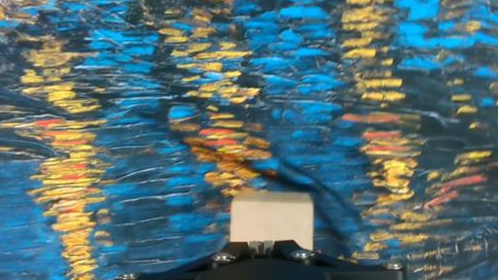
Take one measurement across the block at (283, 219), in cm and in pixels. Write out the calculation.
True size ≈ 6.0 cm
Edges: (231, 216), (313, 221)
Apparent size = sqrt((313 - 231)^2 + (221 - 216)^2) = 82 px
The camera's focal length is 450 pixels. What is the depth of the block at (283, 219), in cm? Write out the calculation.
Distance = focal length * true size / apparent size = 450 * 6.0 / 82 = 32.9 cm
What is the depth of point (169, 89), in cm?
38.7
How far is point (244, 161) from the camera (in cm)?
38.3
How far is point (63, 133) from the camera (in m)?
0.393
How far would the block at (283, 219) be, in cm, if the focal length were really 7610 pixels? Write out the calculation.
Distance = focal length * true size / apparent size = 7610 * 6.0 / 82 = 556.8 cm
